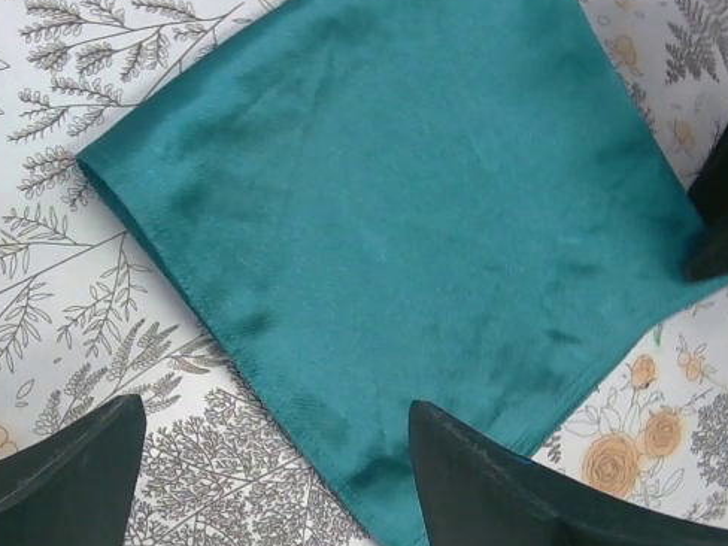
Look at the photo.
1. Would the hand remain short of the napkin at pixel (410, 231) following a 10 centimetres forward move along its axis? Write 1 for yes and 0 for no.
1
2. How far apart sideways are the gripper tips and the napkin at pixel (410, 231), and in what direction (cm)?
Just about 6 centimetres to the right.
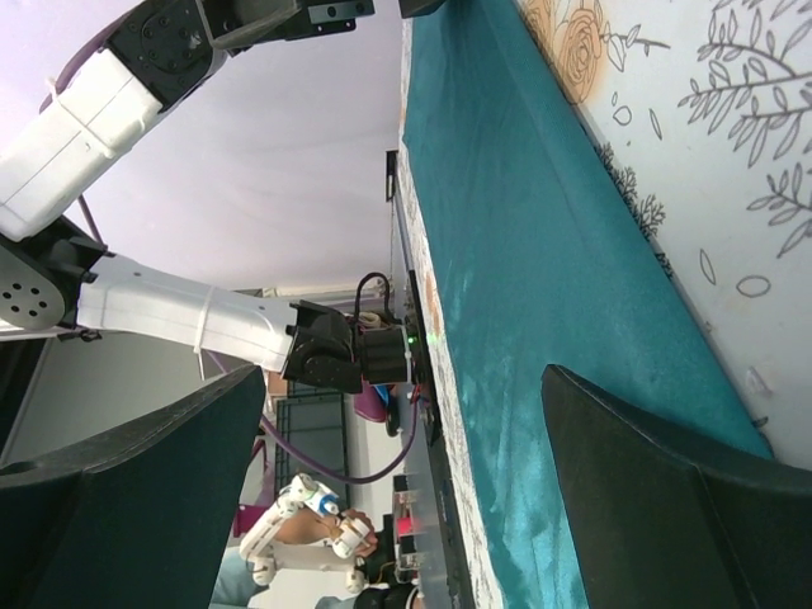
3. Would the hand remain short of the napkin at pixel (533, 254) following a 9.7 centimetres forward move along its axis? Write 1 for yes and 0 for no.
0
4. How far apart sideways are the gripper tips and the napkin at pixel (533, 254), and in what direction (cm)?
Just about 5 centimetres to the right.
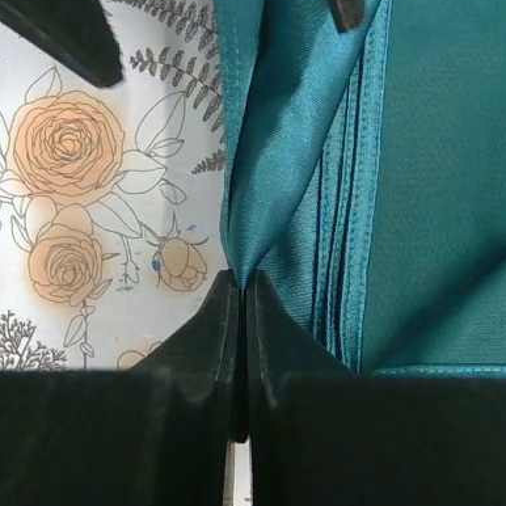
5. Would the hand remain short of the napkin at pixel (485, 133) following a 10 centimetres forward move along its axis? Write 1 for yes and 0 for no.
0
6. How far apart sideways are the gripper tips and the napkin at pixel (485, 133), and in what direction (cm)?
Just about 8 centimetres to the right.
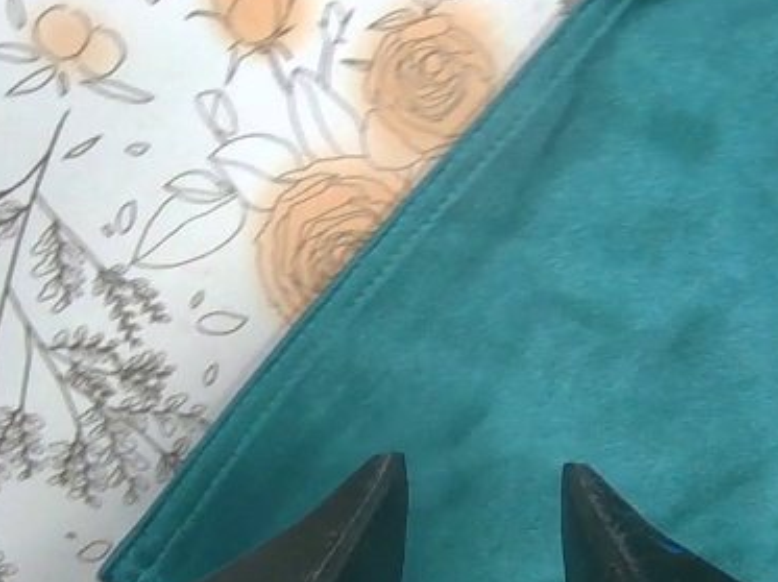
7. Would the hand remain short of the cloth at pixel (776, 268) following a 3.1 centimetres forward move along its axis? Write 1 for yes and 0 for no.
1
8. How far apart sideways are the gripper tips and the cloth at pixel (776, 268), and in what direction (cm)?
Just about 7 centimetres to the right.
